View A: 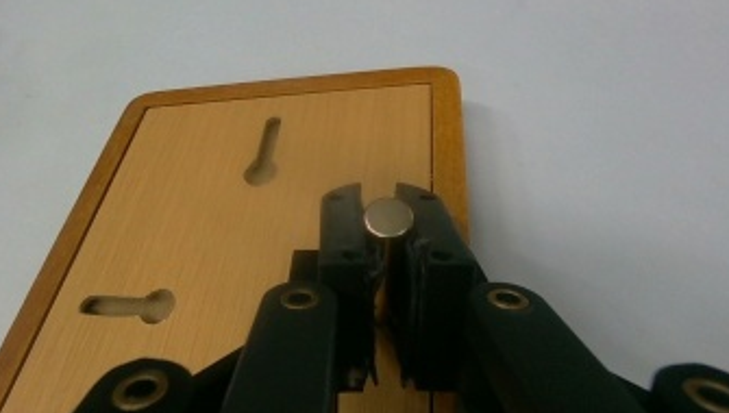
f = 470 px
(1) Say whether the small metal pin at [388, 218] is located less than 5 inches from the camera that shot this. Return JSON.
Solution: {"answer": true}
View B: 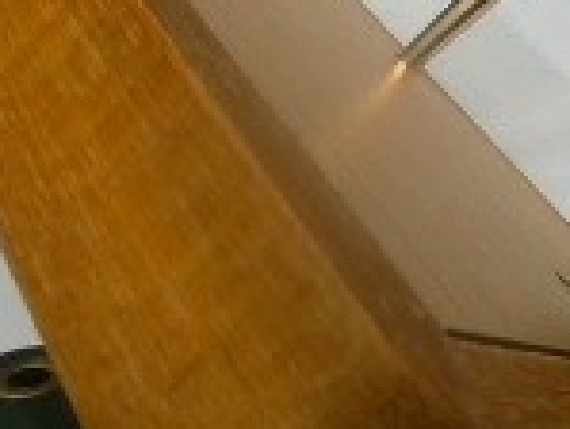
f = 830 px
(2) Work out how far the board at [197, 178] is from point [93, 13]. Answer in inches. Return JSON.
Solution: {"answer_in": 0.7}
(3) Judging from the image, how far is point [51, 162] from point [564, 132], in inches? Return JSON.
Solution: {"answer_in": 5.8}
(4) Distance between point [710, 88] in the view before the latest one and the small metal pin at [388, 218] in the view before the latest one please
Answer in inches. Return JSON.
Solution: {"answer_in": 5.3}
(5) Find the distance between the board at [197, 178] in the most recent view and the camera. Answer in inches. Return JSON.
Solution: {"answer_in": 2.3}
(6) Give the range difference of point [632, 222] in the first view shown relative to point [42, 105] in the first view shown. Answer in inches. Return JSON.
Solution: {"answer_in": -3.0}
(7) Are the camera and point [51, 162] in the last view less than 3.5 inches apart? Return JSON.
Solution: {"answer": true}
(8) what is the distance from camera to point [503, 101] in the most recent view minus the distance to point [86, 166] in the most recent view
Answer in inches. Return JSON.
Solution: {"answer_in": 5.0}
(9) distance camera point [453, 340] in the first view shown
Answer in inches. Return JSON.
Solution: {"answer_in": 3.2}
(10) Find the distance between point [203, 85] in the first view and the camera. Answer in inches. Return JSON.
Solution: {"answer_in": 8.0}
